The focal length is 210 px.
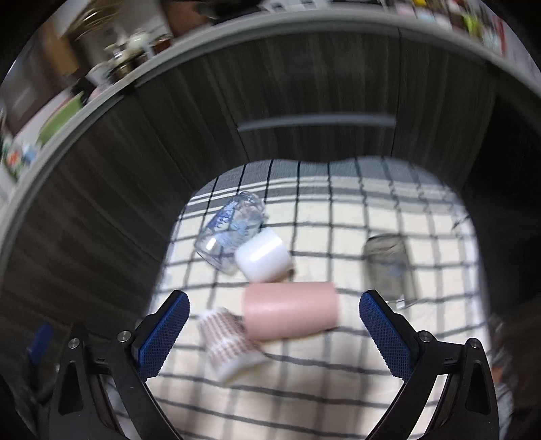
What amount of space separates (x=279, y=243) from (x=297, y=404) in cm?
21.4

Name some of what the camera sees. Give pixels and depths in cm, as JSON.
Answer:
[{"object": "smoky grey cup", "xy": [391, 267], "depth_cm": 26.8}, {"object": "checked cloth", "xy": [304, 389], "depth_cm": 20.6}, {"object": "dotted paper cup", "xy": [230, 342], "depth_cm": 20.8}, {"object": "pink cup", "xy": [291, 315], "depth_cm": 20.7}, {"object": "white cup", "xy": [264, 259], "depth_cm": 25.7}]

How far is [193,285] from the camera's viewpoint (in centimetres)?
32.2

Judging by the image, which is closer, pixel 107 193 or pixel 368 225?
pixel 368 225

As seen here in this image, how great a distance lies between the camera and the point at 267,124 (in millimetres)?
683

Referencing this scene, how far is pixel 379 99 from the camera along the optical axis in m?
0.506

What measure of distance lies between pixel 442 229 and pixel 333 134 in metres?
0.537

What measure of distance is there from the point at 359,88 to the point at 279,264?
0.605m

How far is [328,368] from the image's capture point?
21.6 centimetres

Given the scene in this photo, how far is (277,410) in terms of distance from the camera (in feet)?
0.638

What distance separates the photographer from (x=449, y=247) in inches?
9.95

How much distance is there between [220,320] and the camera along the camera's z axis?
234mm

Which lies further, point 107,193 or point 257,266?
point 107,193

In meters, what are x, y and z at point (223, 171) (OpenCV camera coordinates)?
(-0.233, -0.285, 0.926)

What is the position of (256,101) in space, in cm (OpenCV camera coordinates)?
(-5.9, -44.5, 60.6)

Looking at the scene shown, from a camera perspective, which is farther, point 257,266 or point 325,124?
point 325,124

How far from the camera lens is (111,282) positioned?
569mm

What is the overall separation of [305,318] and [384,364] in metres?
0.133
